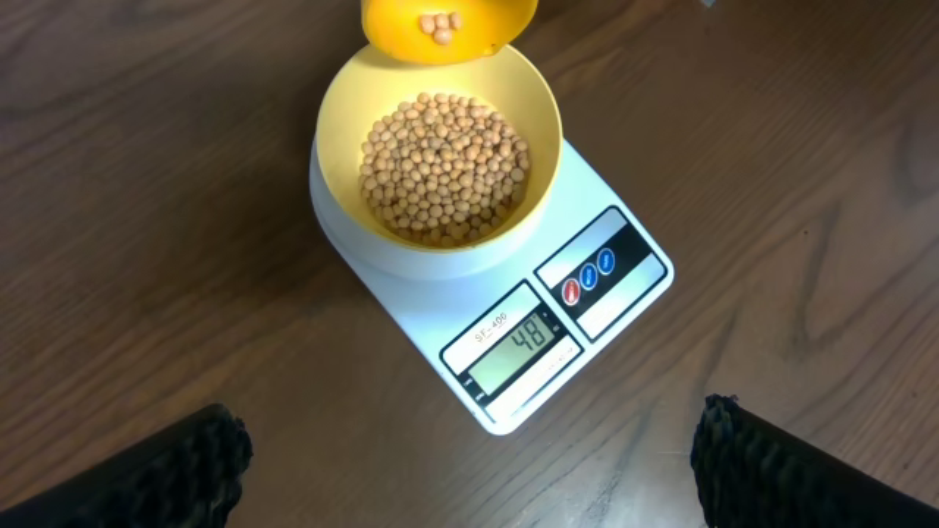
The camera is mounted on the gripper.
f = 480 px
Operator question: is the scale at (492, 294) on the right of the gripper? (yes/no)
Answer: yes
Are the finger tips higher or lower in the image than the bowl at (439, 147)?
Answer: The finger tips are lower in the image.
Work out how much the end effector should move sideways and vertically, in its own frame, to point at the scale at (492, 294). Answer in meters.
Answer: Move the gripper 0.011m to the right and 0.065m down.
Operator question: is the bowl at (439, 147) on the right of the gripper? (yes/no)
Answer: no
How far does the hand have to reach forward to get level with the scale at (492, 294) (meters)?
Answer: I'd say 0.171m.
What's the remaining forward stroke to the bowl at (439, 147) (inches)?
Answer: Around 7.8in to go.
